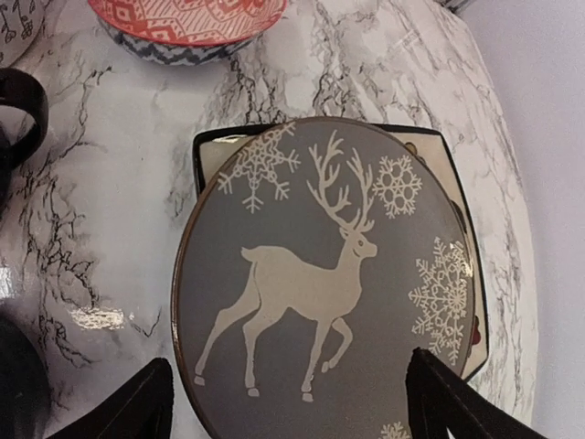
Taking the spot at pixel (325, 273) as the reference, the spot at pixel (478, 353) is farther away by 54 millimetres.
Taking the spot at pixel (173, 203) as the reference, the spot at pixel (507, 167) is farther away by 172 millimetres.
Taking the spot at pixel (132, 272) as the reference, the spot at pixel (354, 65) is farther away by 98 millimetres.
